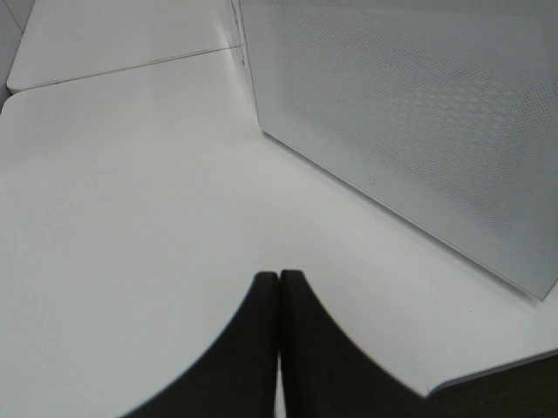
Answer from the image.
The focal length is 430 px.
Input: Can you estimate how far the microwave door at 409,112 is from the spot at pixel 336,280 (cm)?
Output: Roughly 16.7 cm in a straight line.
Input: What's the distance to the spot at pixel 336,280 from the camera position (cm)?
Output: Its depth is about 40.4 cm.
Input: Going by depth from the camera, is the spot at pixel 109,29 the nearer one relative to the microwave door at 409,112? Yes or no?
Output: No.
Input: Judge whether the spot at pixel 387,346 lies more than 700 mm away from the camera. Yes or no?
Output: No.
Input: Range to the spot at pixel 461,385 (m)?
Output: 0.333 m or so.
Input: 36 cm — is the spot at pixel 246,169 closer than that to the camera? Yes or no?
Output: No.
